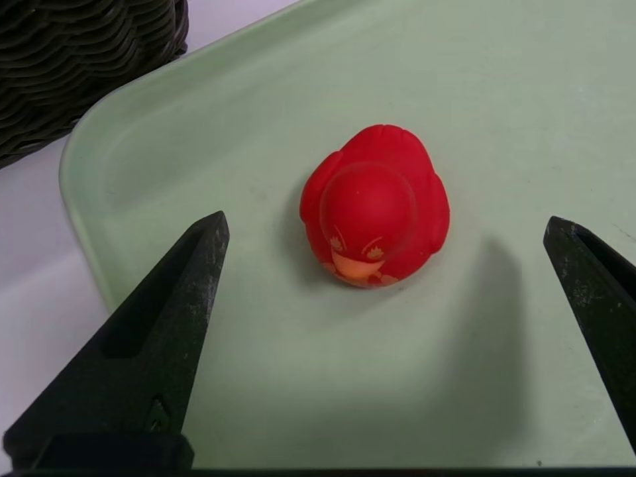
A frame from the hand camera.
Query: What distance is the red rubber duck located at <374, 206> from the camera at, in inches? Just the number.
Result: 4.2
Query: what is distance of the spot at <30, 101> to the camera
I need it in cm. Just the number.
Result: 15.4
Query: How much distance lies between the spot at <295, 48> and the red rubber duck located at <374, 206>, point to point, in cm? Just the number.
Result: 10.2
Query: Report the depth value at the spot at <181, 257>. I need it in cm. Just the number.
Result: 10.2
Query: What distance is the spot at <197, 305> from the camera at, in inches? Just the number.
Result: 4.0
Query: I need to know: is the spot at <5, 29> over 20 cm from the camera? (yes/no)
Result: No
